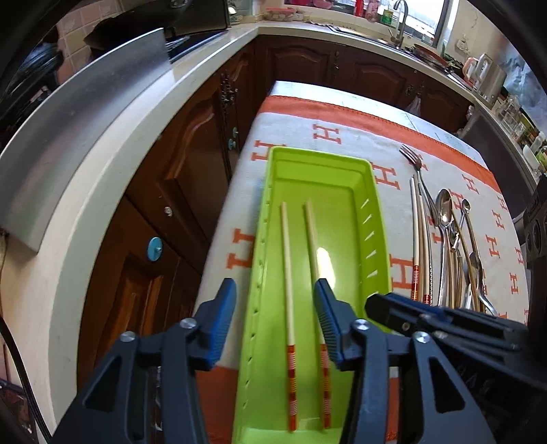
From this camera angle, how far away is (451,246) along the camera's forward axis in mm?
226

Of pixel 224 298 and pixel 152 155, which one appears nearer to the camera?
pixel 224 298

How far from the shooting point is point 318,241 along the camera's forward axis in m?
0.222

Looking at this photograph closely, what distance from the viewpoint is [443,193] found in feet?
0.791

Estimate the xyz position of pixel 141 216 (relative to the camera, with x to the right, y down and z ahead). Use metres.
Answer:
(-0.176, -0.021, 0.245)

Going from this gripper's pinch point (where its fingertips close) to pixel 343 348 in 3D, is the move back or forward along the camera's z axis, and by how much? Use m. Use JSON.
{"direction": "back", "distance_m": 0.062}

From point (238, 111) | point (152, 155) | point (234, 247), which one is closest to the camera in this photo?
point (234, 247)

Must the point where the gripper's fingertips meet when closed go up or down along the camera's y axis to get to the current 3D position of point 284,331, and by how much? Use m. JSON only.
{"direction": "down", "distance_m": 0.057}

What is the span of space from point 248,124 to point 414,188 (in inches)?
26.78

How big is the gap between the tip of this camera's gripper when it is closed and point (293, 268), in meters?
0.079

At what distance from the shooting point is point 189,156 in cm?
36.7

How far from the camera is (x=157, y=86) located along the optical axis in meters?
0.218

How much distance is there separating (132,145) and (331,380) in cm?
30.9

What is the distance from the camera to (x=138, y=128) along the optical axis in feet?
0.571

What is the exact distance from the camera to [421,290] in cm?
19.7

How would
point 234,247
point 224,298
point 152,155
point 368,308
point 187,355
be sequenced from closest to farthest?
point 187,355
point 224,298
point 368,308
point 234,247
point 152,155

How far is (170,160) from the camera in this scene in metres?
0.299

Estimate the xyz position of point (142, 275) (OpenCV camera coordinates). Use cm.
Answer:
(-19.4, 6.6, 26.8)

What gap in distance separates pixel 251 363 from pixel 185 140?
0.364 m

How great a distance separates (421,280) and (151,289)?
0.392 metres

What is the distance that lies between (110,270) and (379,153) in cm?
42.0

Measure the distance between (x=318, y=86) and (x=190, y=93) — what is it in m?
0.319

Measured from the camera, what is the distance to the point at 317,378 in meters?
0.158

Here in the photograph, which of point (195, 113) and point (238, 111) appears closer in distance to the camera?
point (195, 113)

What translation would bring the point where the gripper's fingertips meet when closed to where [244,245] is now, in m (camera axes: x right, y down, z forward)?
(-0.028, -0.020, 0.088)

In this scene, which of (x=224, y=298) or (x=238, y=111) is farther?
(x=238, y=111)

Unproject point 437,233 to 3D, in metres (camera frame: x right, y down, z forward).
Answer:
(0.241, 0.002, 0.235)
